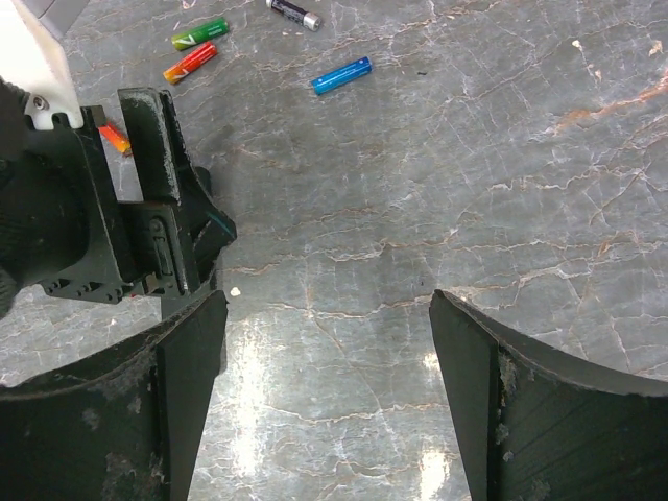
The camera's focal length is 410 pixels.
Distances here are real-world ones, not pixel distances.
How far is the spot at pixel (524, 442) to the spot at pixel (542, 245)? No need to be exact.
roughly 21 cm
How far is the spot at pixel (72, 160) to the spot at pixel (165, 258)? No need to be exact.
roughly 6 cm
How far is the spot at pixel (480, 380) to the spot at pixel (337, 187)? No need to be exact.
roughly 20 cm
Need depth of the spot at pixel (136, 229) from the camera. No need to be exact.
Close to 19 cm.
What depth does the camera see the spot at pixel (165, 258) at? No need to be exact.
It's 20 cm away.
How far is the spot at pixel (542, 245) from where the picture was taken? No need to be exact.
The depth is 27 cm.
